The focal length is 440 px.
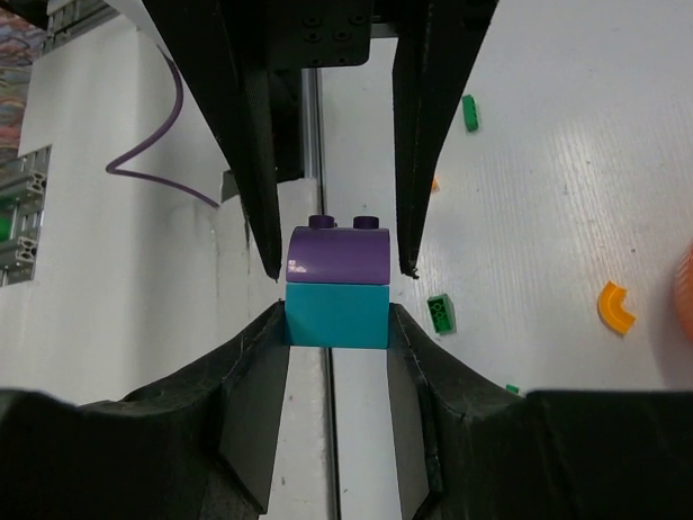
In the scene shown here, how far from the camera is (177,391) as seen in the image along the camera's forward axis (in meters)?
0.08

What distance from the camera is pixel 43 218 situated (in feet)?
2.38

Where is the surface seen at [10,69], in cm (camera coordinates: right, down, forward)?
(-135.4, -76.9, 178.2)

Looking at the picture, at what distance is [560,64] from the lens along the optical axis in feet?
1.38

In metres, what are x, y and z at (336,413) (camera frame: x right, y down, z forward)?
(-0.009, 0.151, 0.437)

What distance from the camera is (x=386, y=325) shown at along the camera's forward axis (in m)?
0.13

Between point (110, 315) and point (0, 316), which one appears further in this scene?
point (0, 316)

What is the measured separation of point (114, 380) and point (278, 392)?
1.802 ft

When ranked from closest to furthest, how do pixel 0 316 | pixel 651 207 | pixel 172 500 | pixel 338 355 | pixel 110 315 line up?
pixel 172 500 < pixel 651 207 < pixel 338 355 < pixel 110 315 < pixel 0 316

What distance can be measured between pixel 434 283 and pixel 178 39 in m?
0.35

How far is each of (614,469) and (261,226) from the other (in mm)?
118

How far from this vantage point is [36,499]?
0.04 metres

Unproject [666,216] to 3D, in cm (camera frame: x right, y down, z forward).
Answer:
(26.2, -3.5, 35.5)

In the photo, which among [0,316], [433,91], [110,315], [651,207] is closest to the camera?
[433,91]

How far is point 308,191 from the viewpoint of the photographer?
1.662 feet

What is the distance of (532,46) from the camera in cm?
43.9

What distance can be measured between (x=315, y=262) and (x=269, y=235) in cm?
1.8

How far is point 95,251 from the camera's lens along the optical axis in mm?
655

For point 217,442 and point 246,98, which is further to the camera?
point 246,98

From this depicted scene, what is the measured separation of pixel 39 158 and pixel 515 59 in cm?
77.5

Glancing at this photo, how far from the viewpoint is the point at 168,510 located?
6.1cm

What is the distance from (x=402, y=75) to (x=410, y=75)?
1.5 centimetres

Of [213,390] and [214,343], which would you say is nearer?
[213,390]
